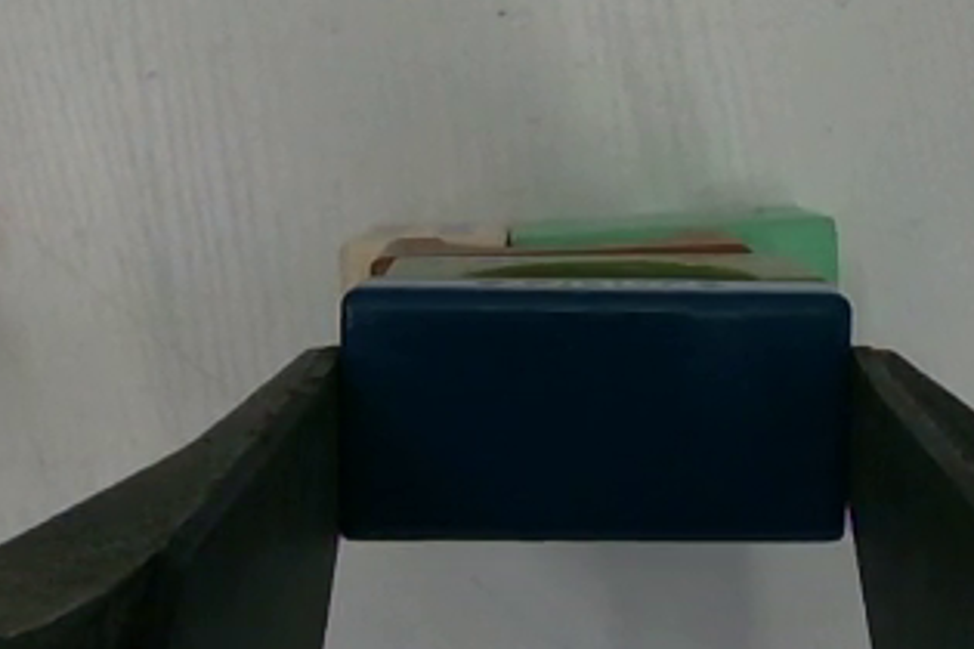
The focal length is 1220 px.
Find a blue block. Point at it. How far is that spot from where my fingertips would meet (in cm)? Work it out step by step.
Where the fingertips would meet: at (607, 348), depth: about 14.9 cm
Blue block: at (536, 406), depth: about 14.0 cm
Forward = object depth - fingertip depth = 14.0 - 14.9 = -0.9 cm
Right of the fingertips: about -0.8 cm
Down from the fingertips: about 0.6 cm
Total distance = sqrt(forward^2 + right^2 + down^2) = sqrt((-0.9)^2 + (-0.8)^2 + 0.6^2) = 1.3 cm
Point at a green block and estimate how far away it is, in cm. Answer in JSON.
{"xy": [790, 227], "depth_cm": 22.4}
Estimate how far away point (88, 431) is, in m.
0.239
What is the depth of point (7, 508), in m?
0.239
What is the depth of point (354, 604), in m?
0.246
